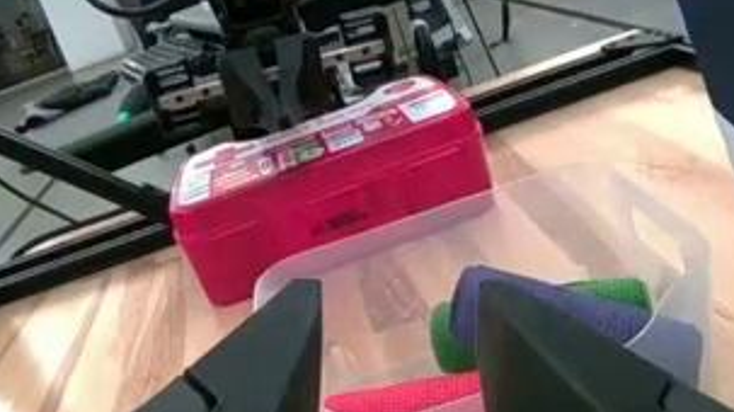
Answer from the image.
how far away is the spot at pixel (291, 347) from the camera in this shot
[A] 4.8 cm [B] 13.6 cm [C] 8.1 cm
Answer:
C
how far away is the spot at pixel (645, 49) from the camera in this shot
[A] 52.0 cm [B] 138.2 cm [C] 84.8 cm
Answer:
C
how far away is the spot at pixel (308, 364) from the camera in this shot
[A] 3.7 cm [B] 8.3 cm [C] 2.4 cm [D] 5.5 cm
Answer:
B
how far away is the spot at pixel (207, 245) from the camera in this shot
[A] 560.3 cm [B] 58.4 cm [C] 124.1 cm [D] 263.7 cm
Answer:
B
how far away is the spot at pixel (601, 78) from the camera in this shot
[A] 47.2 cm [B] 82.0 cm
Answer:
B
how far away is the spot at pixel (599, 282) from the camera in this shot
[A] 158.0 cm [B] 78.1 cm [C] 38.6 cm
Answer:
C
